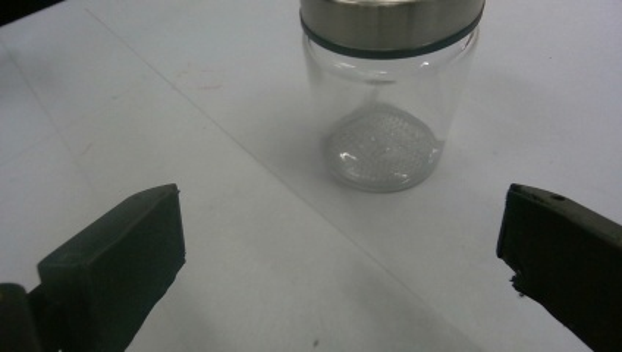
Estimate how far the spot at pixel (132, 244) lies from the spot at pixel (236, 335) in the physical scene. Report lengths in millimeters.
103
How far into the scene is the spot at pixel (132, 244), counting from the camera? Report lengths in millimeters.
65
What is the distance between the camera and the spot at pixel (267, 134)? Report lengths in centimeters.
22.1
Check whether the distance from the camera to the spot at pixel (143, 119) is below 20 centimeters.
No
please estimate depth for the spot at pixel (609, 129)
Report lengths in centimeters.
18.6
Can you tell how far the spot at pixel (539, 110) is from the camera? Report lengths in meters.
0.201
